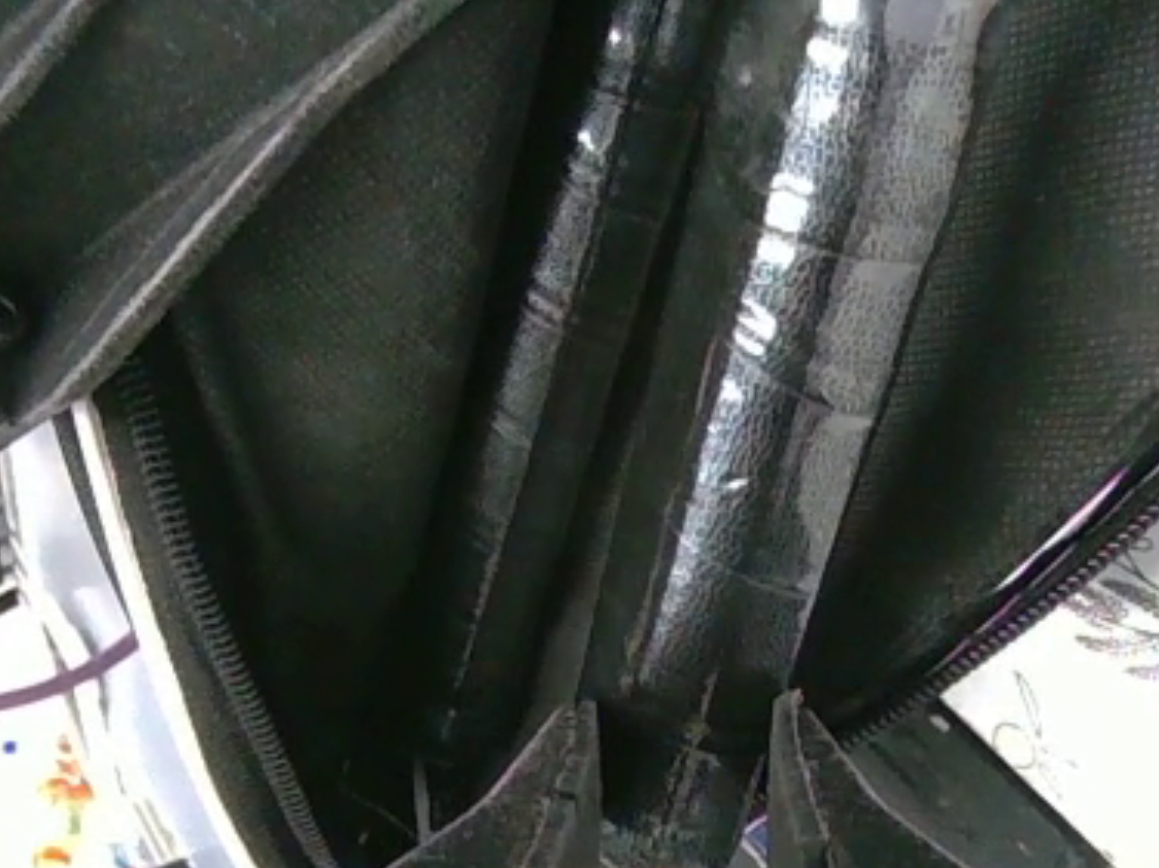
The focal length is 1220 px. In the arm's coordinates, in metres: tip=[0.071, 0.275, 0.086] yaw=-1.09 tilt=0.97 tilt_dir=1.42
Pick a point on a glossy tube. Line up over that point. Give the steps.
Glossy tube: pixel (839, 112)
Going straight down, the gripper lands at: (989, 612)
Gap right in the picture ≈ 0.018 m (measured parallel to the ground, though from here the point appears left of the landing spot)
Gap up in the picture ≈ 0.071 m
Picture right, in the arm's axes = (cos(yaw), sin(yaw)) = (cos(-1.09), sin(-1.09)) = (0.462, -0.887)
Picture up, in the arm's axes = (-sin(yaw), cos(yaw)) = (0.887, 0.462)
Move = gap right × picture right + gap up × picture up = 0.018 × (0.462, -0.887) + 0.071 × (0.887, 0.462) = (0.071, 0.017) m
Goal = tip + move = (0.071, 0.275) + (0.071, 0.017) = (0.142, 0.292) m
Length of the move = √(0.071² + 0.017²) = 0.073 m
Lined up to begin with (within 0.02 m)? 0.073 ≥ 0.02, so no
